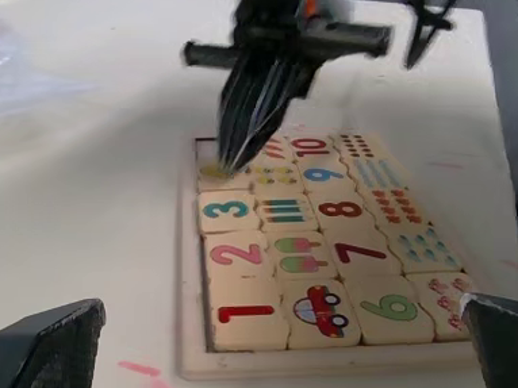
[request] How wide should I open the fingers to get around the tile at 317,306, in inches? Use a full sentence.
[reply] A grasp on the tile at 317,306 requires a jaw opening of about 1.0 in.
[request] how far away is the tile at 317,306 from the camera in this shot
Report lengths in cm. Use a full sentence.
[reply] The camera is separated from the tile at 317,306 by 20.7 cm.
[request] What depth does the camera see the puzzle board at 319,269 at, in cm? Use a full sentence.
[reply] The camera sees the puzzle board at 319,269 at a depth of 22.7 cm.
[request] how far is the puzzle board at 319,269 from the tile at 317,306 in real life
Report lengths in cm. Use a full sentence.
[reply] The tile at 317,306 and the puzzle board at 319,269 are 2.4 cm apart.
